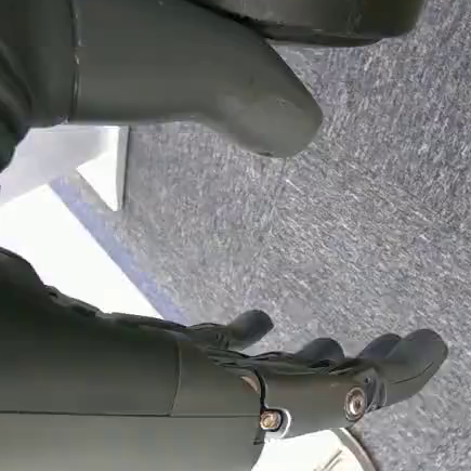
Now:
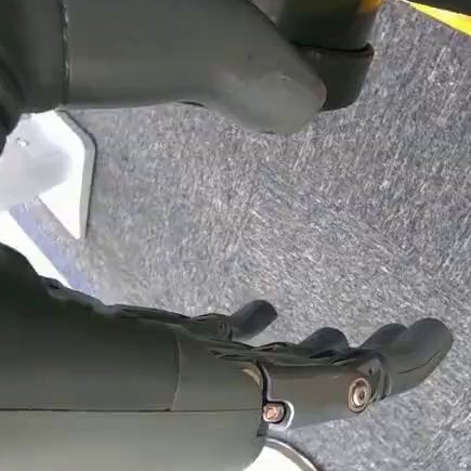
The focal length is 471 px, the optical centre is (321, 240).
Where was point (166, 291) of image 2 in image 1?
[201, 262]
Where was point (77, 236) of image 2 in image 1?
[114, 208]
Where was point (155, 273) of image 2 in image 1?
[191, 243]
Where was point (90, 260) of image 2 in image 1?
[128, 232]
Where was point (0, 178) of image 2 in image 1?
[39, 151]
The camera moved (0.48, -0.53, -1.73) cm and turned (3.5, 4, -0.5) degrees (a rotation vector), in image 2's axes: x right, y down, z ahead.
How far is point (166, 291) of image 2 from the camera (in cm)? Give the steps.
Match in image 1: (201, 262)
Lens distortion: small
Corrected for the turn = (201, 262) rotated by (-3.5, -4, 0.5) degrees = (164, 290)
Parallax in x = 164 - 166 = -2 px, too small to triangulate
Depth by eye ≈ 113.3 cm
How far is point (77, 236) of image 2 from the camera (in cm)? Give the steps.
Match in image 1: (114, 208)
Lens distortion: small
Corrected for the turn = (114, 208) rotated by (-3.5, -4, 0.5) degrees = (74, 234)
Parallax in x = 74 - 77 = -3 px, too small to triangulate
Depth by eye ≈ 134.3 cm
